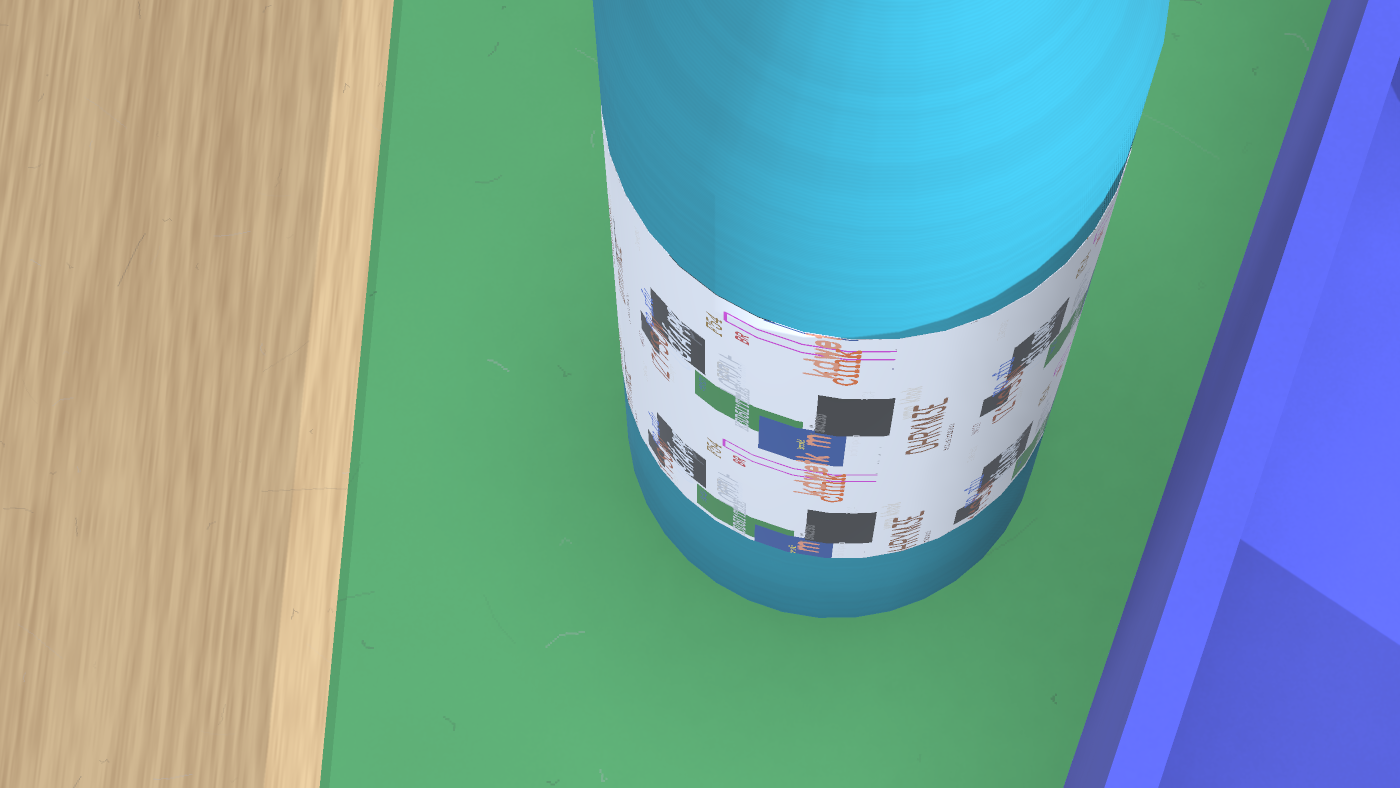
I want to know how far point (1338,279) is from the camera. Give it in m. Round it. Answer: Depth: 0.61 meters.
Which is the far one, point (52,781) or point (610,301)? Answer: That would be point (52,781).
I'd like the distance from the camera to point (1249,727). Give it in m. Round it. Answer: It's about 0.58 meters away.
what depth is point (861,55) at
Give it in m. Round it. Answer: About 0.39 meters.
Distance from point (52,781) to point (1338,279) in m? Round it. Answer: Somewhere around 0.76 meters.
What's the distance from my viewpoint to point (1290,401) in m? Round it. Answer: It's 0.60 meters away.
